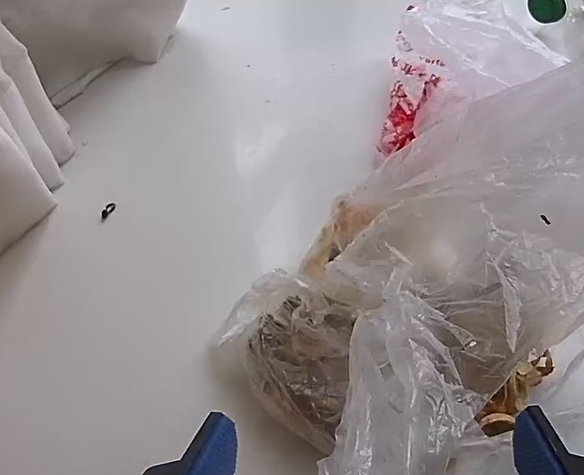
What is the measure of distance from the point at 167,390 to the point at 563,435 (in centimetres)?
18.2

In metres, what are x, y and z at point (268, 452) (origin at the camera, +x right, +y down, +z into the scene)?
(-0.012, 0.089, 0.185)

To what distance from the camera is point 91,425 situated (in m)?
0.196

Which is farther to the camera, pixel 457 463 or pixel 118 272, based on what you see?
pixel 118 272

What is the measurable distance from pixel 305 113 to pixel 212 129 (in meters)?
0.060

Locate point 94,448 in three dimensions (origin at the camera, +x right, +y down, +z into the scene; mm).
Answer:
(-94, 91, 190)

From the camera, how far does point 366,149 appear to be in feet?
0.911

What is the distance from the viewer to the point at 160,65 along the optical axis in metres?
0.348

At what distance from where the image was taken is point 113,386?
0.207 meters

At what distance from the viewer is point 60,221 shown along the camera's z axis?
26.7 cm

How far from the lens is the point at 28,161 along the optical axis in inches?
9.15

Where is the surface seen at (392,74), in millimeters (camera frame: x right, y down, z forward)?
(67, -117, 320)

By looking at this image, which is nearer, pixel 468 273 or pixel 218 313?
pixel 468 273

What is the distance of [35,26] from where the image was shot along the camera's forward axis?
0.268 m

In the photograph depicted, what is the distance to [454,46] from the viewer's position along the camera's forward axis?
198mm

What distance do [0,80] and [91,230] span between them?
0.336 feet

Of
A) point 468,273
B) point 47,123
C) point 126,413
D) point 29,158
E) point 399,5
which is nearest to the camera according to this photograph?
point 468,273

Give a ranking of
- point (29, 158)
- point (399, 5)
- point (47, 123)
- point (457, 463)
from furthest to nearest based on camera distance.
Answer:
point (399, 5) > point (47, 123) > point (29, 158) > point (457, 463)

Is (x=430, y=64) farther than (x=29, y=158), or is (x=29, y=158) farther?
(x=29, y=158)

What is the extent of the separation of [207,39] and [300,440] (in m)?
0.312

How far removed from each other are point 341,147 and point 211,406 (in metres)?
0.164

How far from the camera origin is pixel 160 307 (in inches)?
8.98

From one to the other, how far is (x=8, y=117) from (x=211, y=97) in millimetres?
141
